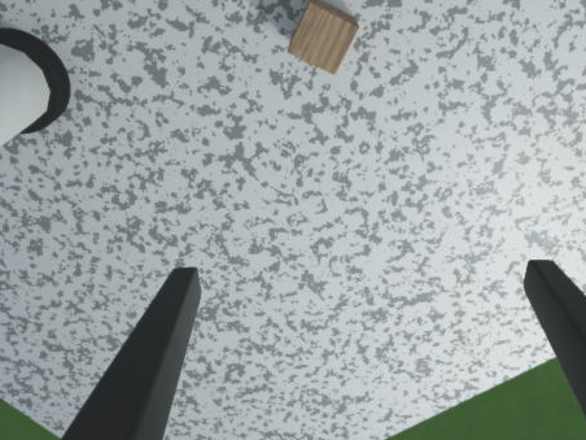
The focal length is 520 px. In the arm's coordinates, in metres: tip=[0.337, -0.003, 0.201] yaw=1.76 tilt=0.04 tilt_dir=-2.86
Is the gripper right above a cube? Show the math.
Cube: pixel (323, 35)
Where the gripper would land: (334, 38)
Offset right in the picture ≈ -0.009 m
Offset up in the picture ≈ 0.002 m
Picture right, in the arm's axes = (cos(yaw), sin(yaw)) = (cos(1.76), sin(1.76)) = (-0.188, 0.982)
Picture up, in the arm's axes = (-sin(yaw), cos(yaw)) = (-0.982, -0.188)
Move = offset right × picture right + offset up × picture up = -0.009 × (-0.188, 0.982) + 0.002 × (-0.982, -0.188) = (0.000, -0.009) m
Goal = tip + move = (0.337, -0.003) + (0.000, -0.009) = (0.337, -0.012) m
Distance to move = √(0.000² + (-0.009)²) = 0.009 m
Lined up (within 0.02 m)? 0.009 < 0.02, so yes
